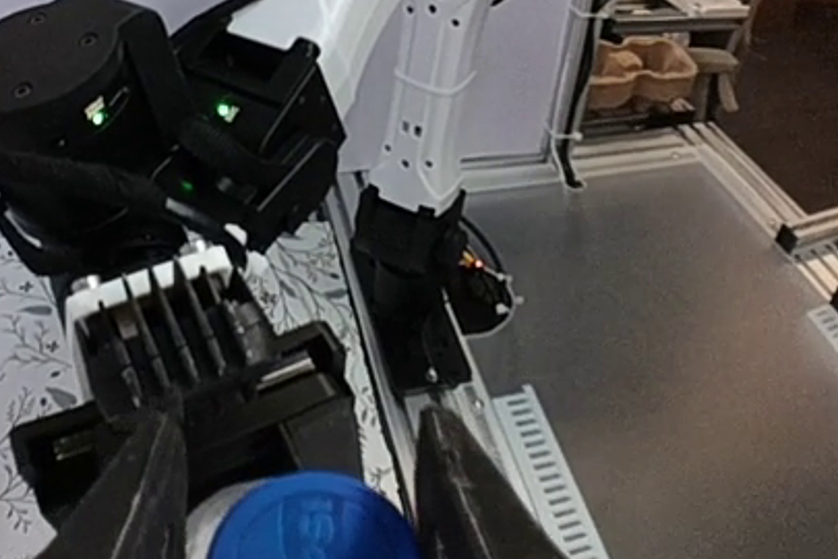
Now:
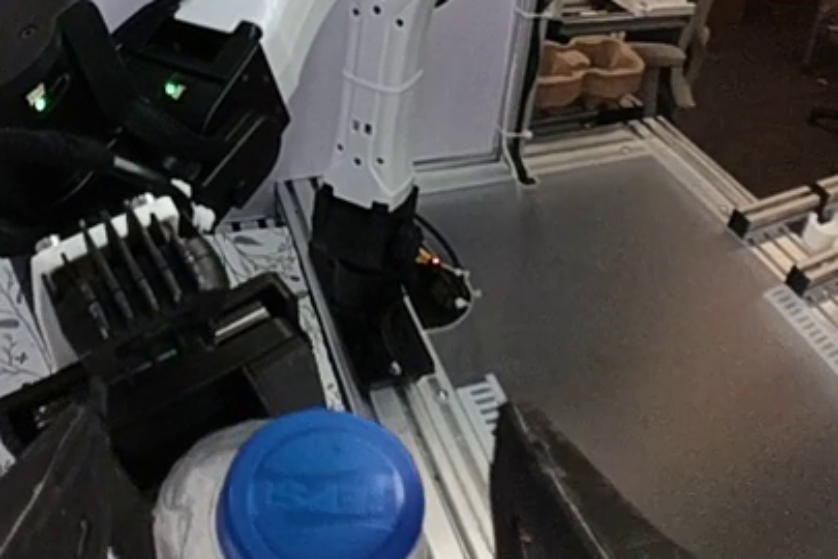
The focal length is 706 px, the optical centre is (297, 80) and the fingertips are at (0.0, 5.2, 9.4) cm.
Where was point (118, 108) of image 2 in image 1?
[175, 126]
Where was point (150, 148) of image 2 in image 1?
[206, 168]
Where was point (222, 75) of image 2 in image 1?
[278, 98]
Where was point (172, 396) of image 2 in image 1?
[207, 444]
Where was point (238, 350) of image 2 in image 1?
[278, 405]
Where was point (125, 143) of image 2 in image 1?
[180, 163]
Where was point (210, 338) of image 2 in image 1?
[250, 394]
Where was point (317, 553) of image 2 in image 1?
out of view
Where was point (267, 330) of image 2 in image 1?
[310, 386]
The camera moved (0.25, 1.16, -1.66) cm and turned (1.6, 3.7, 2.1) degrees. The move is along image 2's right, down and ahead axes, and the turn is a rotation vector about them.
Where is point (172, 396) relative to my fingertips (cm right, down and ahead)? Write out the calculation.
Match in image 1: (207, 444)
Lens distortion: too large to triangulate
Estimated depth ≈ 17.4 cm
Right of the camera ≈ -3.3 cm
Down from the camera ≈ 8.4 cm
Offset = (right, down, depth) − fingertips = (-3.3, 8.4, 17.4) − (0.0, 5.2, 9.4) = (-3.3, 3.2, 8.0) cm
Would the fingertips close on that exact spot? no
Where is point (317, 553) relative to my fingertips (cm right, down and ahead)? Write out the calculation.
Match in image 1: out of view, so can't triangulate
Estimated depth ≈ 8.0 cm
Right of the camera ≈ 0.3 cm
Down from the camera ≈ 6.3 cm
Offset = (right, down, depth) − fingertips = (0.3, 6.3, 8.0) − (0.0, 5.2, 9.4) = (0.3, 1.1, -1.4) cm
Would the fingertips close on that exact spot? yes
